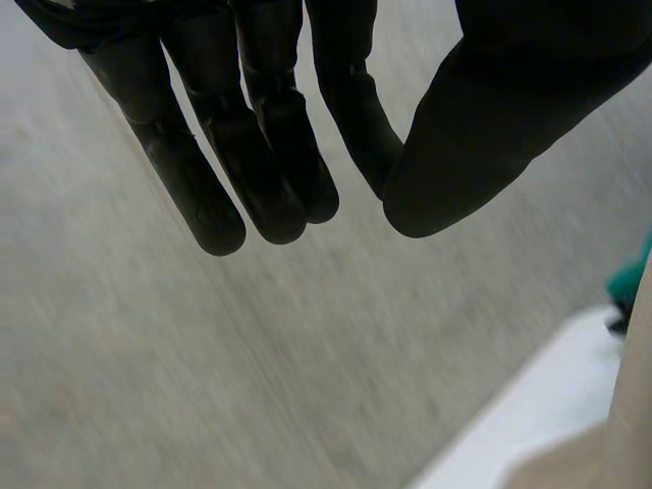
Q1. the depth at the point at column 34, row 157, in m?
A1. 0.598 meters

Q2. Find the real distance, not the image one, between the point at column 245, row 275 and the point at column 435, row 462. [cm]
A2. 45.3 centimeters

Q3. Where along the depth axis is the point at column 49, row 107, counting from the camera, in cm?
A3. 62.6 centimeters

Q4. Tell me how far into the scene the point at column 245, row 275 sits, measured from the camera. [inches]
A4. 25.9 inches

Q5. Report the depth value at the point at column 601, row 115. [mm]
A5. 1165 millimeters

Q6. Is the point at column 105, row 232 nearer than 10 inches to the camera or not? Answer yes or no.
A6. No

